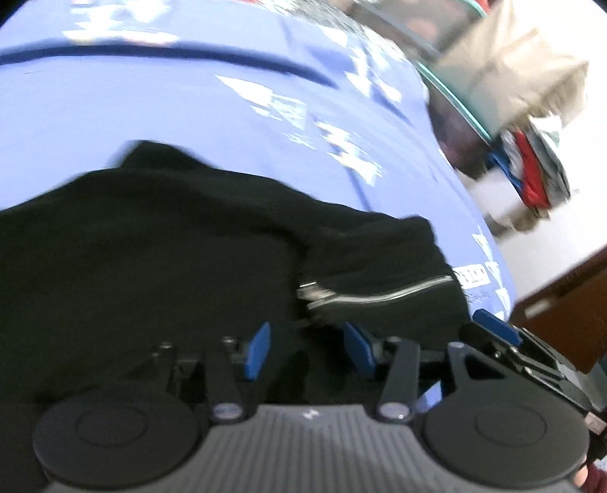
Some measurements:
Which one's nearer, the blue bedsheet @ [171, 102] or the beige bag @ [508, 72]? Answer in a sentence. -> In the depth comparison of the blue bedsheet @ [171, 102] and the beige bag @ [508, 72], the closer one is the blue bedsheet.
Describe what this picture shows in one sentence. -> A gripper with blue-tipped fingers is held over a black piece of clothing spread on a blue sheet with white patterns, with storage containers and other items blurred in the background.
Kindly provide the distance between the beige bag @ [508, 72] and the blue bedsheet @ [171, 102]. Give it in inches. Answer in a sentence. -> Measured point to point, the beige bag @ [508, 72] and the blue bedsheet @ [171, 102] are 32.4 in apart.
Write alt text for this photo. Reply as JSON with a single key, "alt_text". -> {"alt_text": "A black garment with a zipper lies on a blue patterned sheet, with gripper jaws in the foreground."}
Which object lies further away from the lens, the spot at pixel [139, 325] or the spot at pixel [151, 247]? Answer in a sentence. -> In this photo, of the spot at pixel [139, 325] and the spot at pixel [151, 247], the more distant one is the spot at pixel [151, 247].
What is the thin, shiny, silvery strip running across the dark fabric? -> It is a metal zipper.
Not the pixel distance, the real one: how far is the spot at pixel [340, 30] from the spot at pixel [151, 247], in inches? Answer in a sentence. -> In the real scene, the spot at pixel [340, 30] and the spot at pixel [151, 247] are separated by 27.8 in, point to point.
